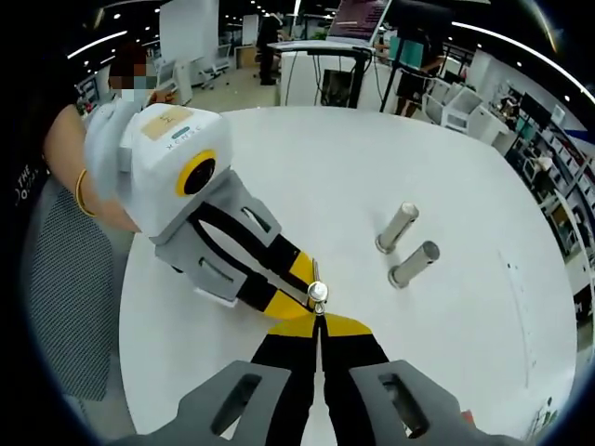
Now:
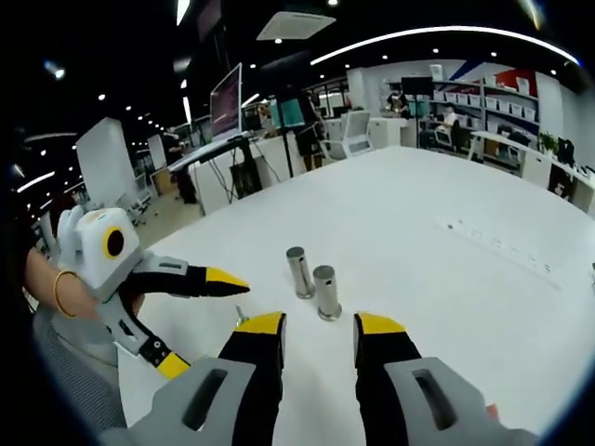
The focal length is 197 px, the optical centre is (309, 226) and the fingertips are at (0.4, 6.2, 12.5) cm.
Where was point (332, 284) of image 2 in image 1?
[430, 265]
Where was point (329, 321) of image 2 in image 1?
[394, 287]
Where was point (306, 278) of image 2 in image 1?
[398, 236]
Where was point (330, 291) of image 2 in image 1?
[422, 269]
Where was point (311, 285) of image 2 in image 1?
[395, 244]
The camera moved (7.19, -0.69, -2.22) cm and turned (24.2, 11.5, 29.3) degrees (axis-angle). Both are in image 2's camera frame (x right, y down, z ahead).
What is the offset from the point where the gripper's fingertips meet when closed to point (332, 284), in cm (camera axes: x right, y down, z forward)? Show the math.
Same point in image 1: (430, 265)
Lens distortion: too large to triangulate
Depth by eye ≈ 16.8 cm
Right of the camera ≈ 2.0 cm
Down from the camera ≈ 5.1 cm
Offset = (right, down, depth) - fingertips = (2.0, 5.1, 16.8) - (0.4, 6.2, 12.5) = (1.6, -1.1, 4.3) cm
Between the fingers? no
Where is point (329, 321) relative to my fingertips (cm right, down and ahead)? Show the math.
Same point in image 1: (394, 287)
Lens distortion: too large to triangulate
Depth by eye ≈ 19.2 cm
Right of the camera ≈ 2.1 cm
Down from the camera ≈ 10.1 cm
Offset = (right, down, depth) - fingertips = (2.1, 10.1, 19.2) - (0.4, 6.2, 12.5) = (1.7, 3.9, 6.7) cm
Between the fingers? no
